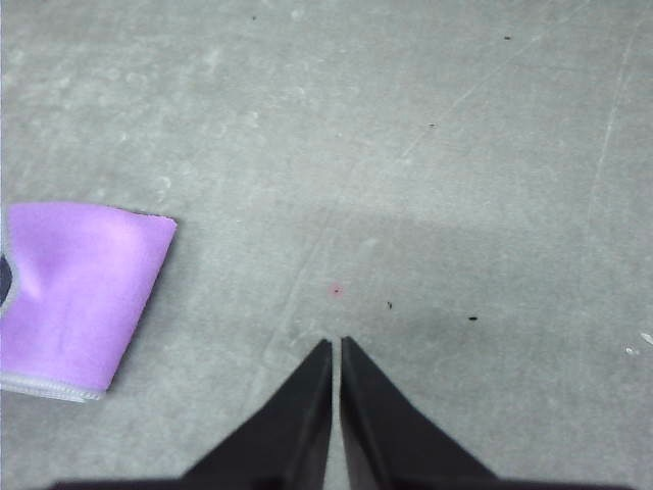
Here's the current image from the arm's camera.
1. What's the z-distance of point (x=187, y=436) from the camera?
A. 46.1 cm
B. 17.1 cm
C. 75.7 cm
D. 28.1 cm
D.
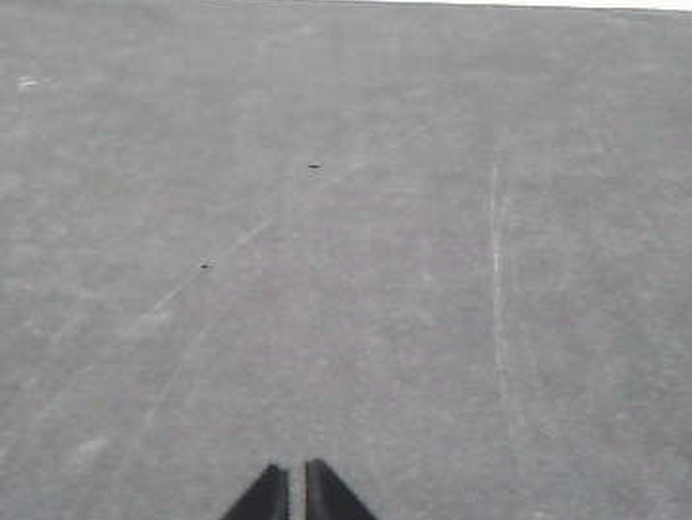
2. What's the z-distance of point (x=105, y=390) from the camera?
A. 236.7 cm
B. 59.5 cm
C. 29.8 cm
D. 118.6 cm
C.
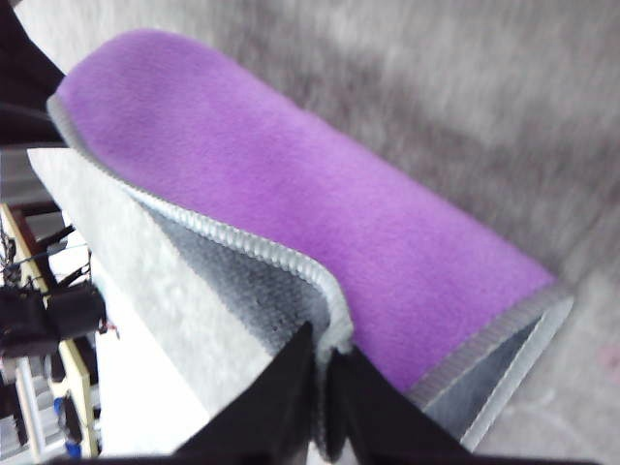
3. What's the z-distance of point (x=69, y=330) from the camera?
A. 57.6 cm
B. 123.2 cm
A.
